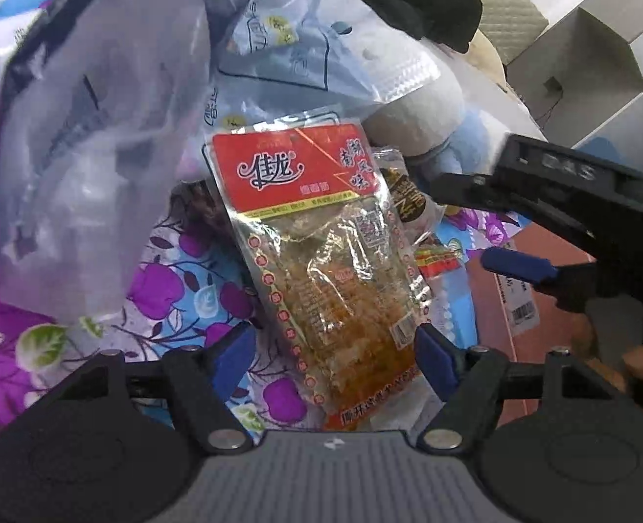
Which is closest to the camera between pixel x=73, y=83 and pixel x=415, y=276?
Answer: pixel x=73, y=83
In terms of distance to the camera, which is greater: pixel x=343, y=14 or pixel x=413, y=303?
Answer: pixel x=343, y=14
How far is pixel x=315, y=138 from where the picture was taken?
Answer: 0.205 metres
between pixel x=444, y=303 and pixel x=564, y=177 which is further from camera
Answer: pixel x=444, y=303
